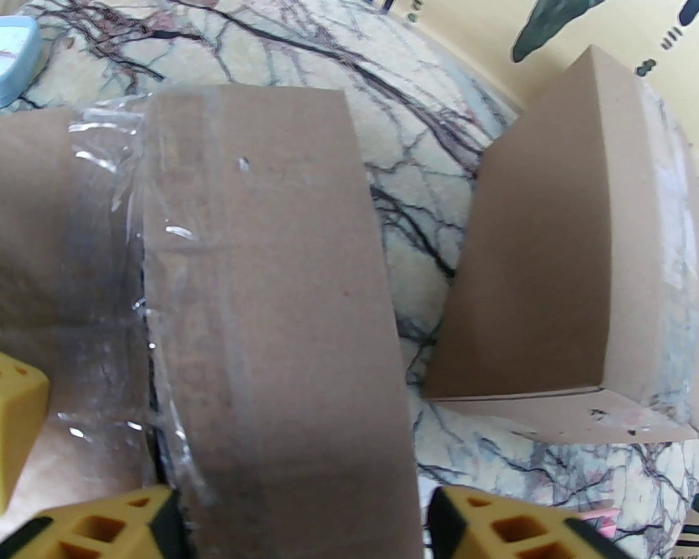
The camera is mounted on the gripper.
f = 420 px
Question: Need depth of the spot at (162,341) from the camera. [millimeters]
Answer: 92mm.

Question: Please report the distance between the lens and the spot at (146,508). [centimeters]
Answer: 6.9cm.

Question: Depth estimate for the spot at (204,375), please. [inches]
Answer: 3.6in.

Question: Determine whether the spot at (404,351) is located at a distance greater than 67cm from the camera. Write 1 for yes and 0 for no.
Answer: 0

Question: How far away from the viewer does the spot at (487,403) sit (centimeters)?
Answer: 22.1cm.

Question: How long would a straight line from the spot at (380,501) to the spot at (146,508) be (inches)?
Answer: 2.3in.

